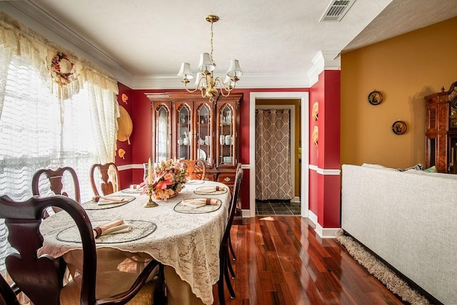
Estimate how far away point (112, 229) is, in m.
1.143
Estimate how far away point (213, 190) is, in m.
2.156
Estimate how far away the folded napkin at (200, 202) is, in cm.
164.7
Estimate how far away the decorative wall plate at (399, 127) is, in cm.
336.1
